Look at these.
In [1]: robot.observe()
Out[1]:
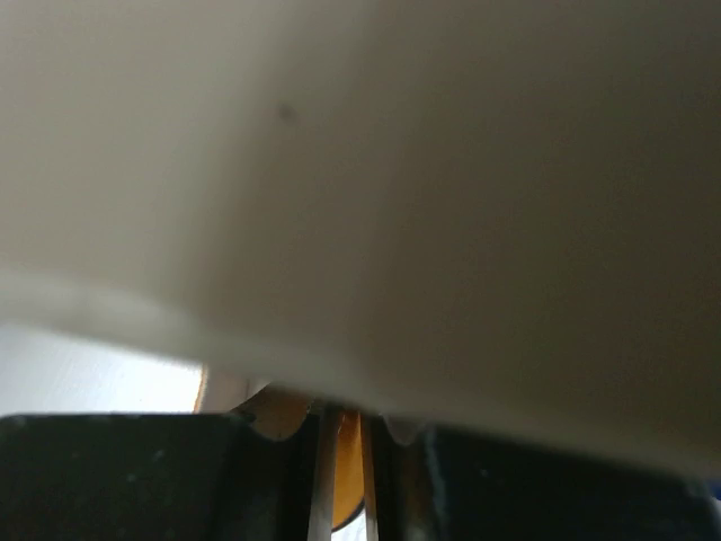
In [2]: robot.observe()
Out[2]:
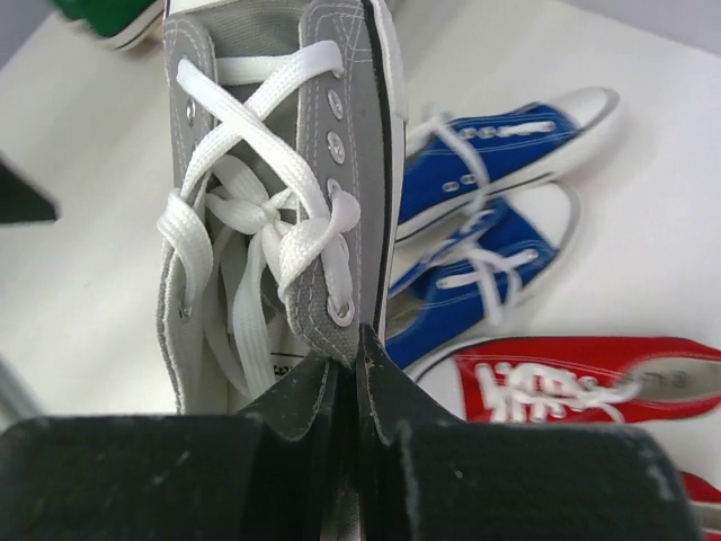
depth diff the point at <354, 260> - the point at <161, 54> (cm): -47
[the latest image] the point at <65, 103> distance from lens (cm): 61
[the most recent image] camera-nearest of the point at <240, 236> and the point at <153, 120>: point at <240, 236>
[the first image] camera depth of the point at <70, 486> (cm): 3
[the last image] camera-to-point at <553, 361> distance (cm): 34
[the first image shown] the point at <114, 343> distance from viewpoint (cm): 27
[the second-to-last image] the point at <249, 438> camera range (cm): 4
